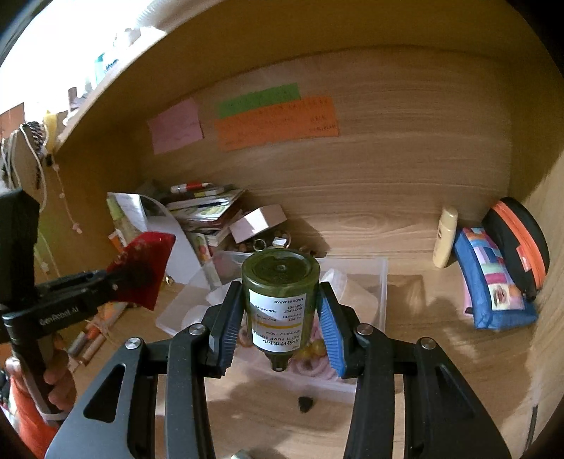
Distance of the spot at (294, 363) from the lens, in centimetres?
It's 20 cm away.
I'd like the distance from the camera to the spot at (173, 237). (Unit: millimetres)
Looks like 182 mm.
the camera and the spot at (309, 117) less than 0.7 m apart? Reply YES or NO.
YES
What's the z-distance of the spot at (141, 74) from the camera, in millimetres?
About 182 mm from the camera.
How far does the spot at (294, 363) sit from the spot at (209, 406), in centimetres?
Approximately 12 cm.
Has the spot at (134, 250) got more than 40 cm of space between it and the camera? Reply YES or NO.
NO
